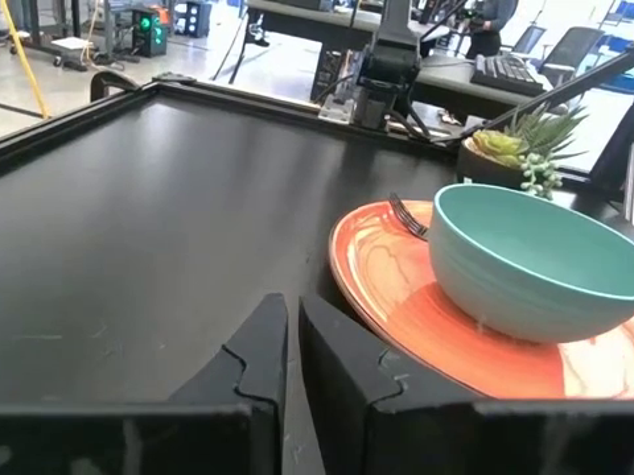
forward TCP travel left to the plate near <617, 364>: 6.0 inches
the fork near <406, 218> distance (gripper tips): 13.3 inches
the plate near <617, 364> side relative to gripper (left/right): right
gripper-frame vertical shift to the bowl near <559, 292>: 2.3 inches down
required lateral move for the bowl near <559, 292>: right
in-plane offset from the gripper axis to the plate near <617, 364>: 9.5 inches to the right / 5.0 inches down
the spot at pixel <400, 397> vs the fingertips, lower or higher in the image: lower
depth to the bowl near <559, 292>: 9.8 inches
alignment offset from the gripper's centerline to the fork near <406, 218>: 5.3 inches to the right / 2.6 inches down
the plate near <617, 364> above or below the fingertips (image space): below
